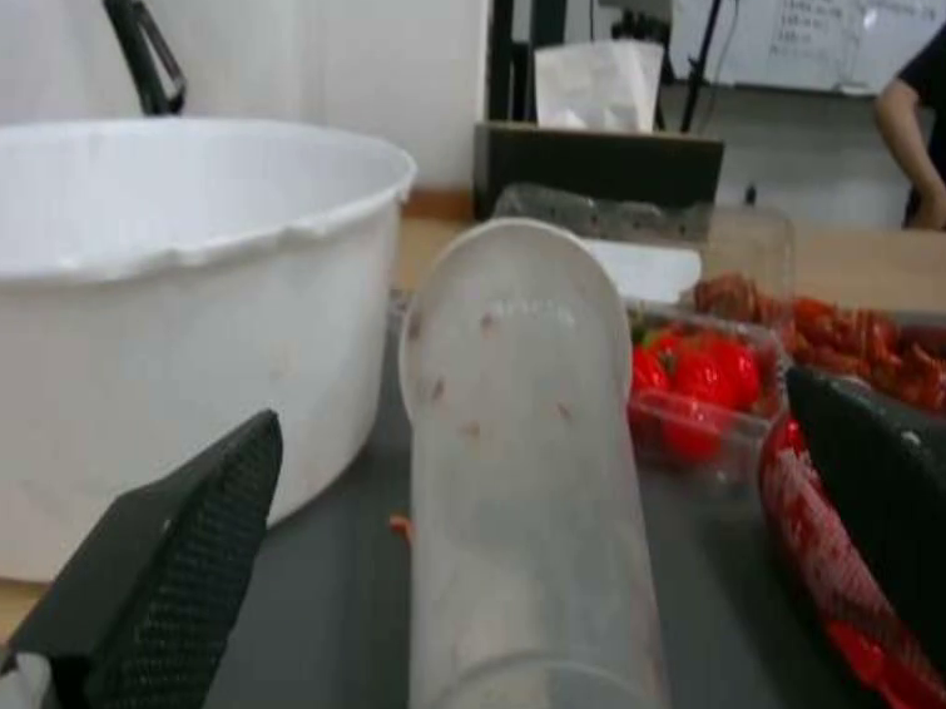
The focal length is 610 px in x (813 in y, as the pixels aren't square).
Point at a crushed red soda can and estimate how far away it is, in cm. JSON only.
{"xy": [857, 616], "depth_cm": 17.6}
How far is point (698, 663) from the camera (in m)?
0.191
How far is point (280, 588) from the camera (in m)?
0.207
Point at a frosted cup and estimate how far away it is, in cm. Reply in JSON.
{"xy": [536, 667], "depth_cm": 12.3}
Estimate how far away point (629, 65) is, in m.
0.587
